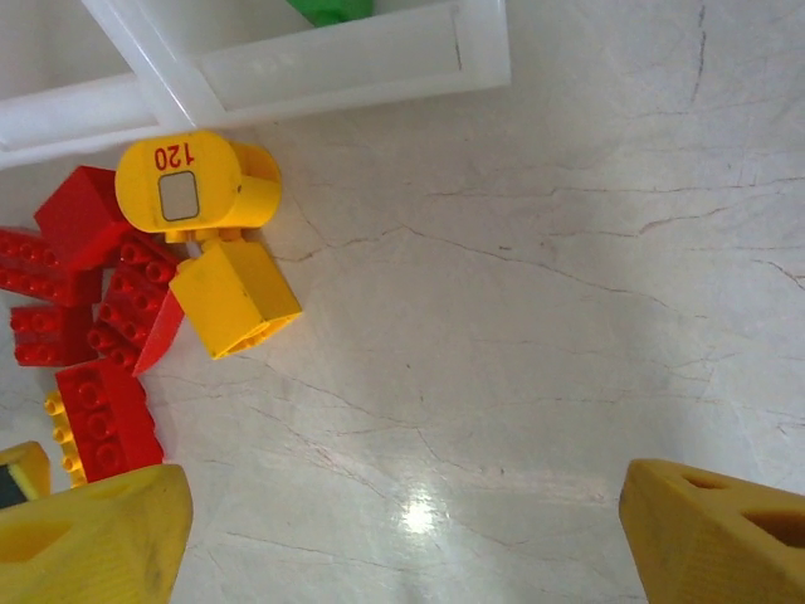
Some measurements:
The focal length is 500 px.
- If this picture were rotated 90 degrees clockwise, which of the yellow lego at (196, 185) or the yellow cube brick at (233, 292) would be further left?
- the yellow cube brick
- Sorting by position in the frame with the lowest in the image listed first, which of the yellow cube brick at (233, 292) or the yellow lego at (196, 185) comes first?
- the yellow cube brick
